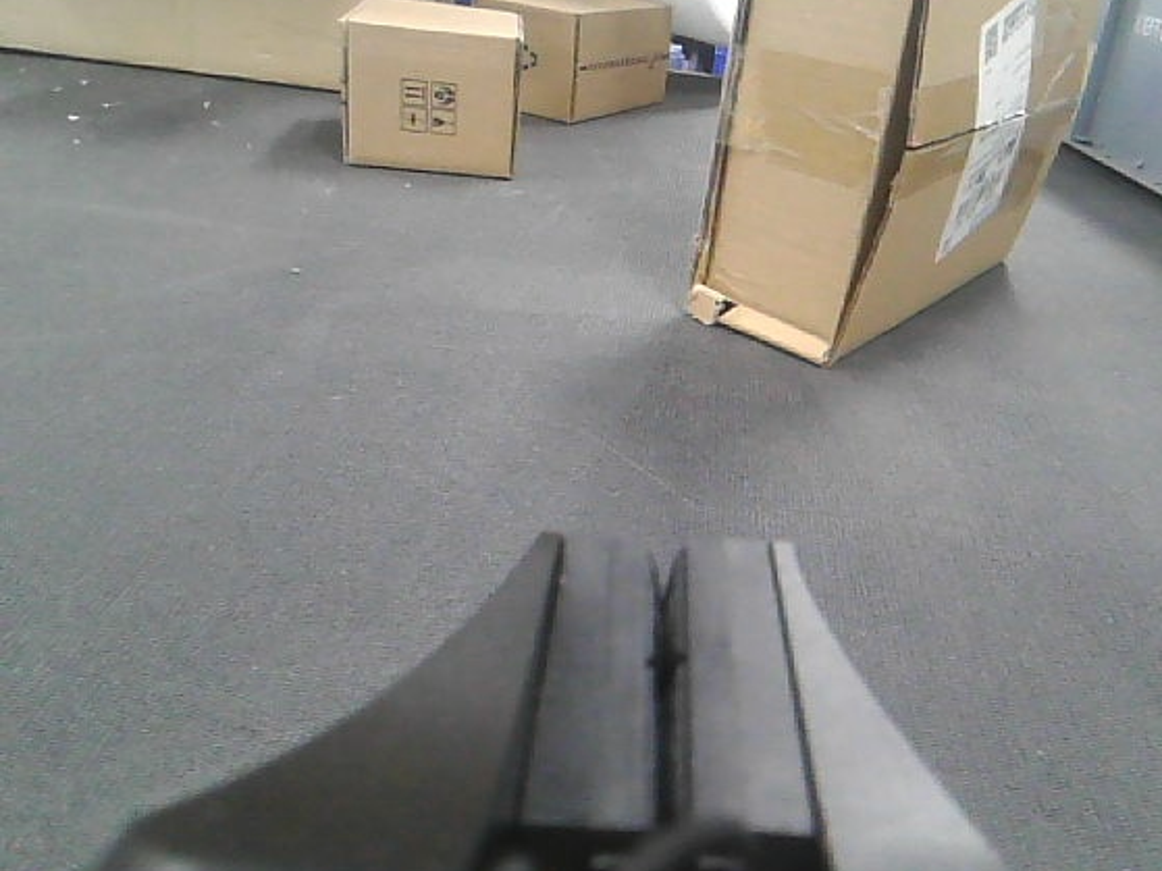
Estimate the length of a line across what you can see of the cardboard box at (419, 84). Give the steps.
True size ≈ 11.8 cm
Edge pixels: (346, 78), (516, 94)
Apparent size = √((516 - 346)² + (94 - 78)²) = 171 px
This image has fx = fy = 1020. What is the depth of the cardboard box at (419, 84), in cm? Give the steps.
Depth = focal length · true size / apparent size = 1020 · 11.8 / 171 = 70.4 cm
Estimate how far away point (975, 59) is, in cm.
48.9
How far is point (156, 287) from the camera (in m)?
0.528
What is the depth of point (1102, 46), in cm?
104.2
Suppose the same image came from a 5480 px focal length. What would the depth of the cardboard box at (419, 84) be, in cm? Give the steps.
Depth = focal length · true size / apparent size = 5480 · 11.8 / 171 = 378.2 cm
